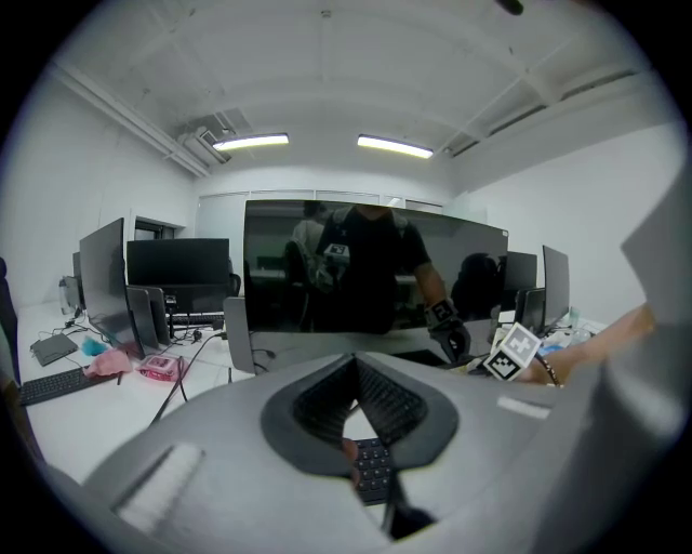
[request] Depth reading at pixel (374, 143)? (Unit: cm) A rough figure will do. Leave out the unit.
[reply] 192
[request] What's the z-distance of pixel (446, 310) from the camera? (Unit: cm) A rough figure will do. Leave out the unit.
[reply] 32
[request] How far into the scene is pixel (235, 326), counting from the camera? (Unit: cm) A rough figure will do. Leave out the unit.
[reply] 40
